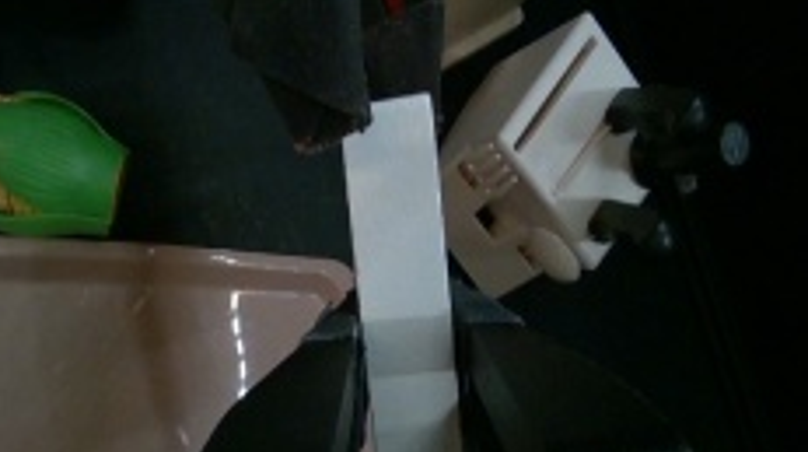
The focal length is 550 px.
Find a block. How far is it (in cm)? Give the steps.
Location: (404, 275)
Endpoints: (361, 302), (448, 293)
Size in the image = √((448 − 361)² + (302 − 293)²) = 87 px
Physical size ≈ 1.9 cm
Distance from the camera = focal length × physical size / size in the image = 550 × 1.9 / 87 = 12.0 cm
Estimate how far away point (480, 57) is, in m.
0.428
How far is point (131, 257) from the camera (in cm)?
25.2
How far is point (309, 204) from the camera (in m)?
0.318
